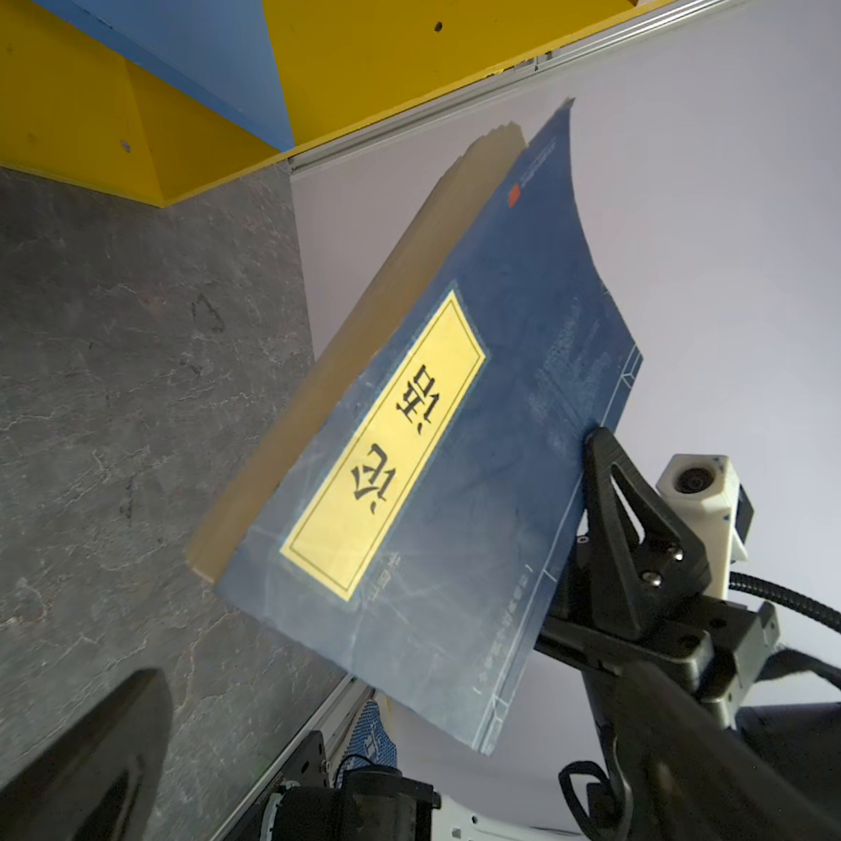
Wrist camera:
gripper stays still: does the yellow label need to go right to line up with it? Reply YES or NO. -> YES
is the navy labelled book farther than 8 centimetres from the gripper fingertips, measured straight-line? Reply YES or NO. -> NO
